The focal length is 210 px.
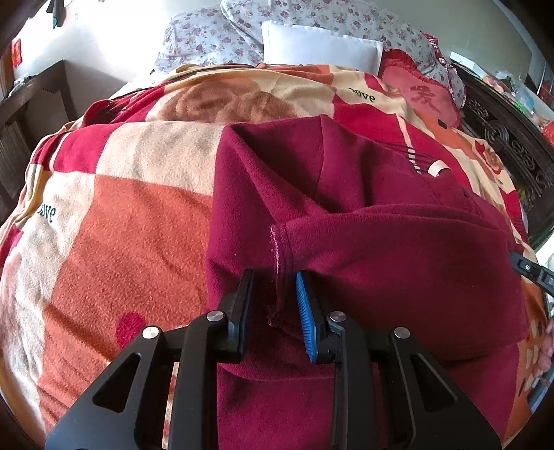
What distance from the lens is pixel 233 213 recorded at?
118 millimetres

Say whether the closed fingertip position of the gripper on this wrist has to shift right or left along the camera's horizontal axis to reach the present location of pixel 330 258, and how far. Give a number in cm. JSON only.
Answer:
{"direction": "right", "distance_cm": 2.9}

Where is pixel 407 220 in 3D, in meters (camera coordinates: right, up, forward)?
(0.074, 0.003, 0.101)

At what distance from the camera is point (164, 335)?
70mm

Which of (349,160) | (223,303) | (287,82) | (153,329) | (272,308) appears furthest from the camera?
(287,82)

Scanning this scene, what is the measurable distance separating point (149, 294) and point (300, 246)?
111 millimetres

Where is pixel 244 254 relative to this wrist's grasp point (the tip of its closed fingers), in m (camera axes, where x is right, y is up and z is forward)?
(-0.016, 0.019, -0.012)

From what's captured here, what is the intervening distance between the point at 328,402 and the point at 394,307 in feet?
0.230

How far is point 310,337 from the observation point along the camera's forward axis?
0.074 meters

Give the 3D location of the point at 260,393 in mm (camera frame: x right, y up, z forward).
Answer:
(-7, -97, 96)

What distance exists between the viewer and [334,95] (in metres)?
0.296

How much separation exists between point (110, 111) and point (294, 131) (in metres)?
0.370

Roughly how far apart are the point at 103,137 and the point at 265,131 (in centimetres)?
17.6

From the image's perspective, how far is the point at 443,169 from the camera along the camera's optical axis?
158 mm

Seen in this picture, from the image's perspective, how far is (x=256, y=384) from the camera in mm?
99

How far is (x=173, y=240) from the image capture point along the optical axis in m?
0.143

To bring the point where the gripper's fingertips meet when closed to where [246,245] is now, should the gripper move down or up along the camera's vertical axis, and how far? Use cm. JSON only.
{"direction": "up", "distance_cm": 2.4}

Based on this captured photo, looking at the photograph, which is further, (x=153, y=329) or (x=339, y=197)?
(x=339, y=197)

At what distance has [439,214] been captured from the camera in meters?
0.113

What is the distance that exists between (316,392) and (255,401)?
1.43 inches

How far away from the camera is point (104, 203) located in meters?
0.146

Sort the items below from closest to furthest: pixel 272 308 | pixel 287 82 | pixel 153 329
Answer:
pixel 153 329, pixel 272 308, pixel 287 82

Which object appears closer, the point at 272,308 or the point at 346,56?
the point at 272,308

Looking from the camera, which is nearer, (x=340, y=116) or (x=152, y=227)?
(x=152, y=227)

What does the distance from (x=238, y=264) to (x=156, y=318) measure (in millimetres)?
74

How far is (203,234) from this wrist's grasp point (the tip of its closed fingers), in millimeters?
60

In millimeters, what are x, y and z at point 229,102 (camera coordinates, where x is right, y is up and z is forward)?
(-55, 153, 229)
